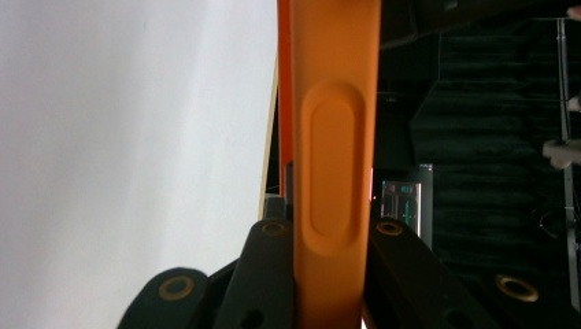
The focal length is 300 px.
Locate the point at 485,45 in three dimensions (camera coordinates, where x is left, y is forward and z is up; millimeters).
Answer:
(-1381, 2081, 831)

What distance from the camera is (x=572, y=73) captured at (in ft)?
6.47

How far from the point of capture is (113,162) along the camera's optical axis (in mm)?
185

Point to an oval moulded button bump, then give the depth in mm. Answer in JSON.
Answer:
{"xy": [333, 165], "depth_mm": 50}

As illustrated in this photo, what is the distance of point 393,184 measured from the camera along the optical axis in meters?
1.67

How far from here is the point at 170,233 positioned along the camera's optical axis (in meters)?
0.25

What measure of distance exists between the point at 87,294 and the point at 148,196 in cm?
7.1

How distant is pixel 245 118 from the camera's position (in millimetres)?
398

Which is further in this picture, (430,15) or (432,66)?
(432,66)

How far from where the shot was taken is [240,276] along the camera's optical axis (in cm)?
5.7

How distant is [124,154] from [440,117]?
86.59 inches

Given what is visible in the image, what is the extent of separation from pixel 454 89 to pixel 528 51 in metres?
0.57

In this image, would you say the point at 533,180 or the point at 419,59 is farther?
the point at 533,180

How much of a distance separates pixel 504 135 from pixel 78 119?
2.40 m

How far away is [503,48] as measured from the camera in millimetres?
2064

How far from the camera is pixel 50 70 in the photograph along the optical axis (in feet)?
0.47

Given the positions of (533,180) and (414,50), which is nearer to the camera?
(414,50)

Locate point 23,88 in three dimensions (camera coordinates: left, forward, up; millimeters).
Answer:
(120, 133, 34)
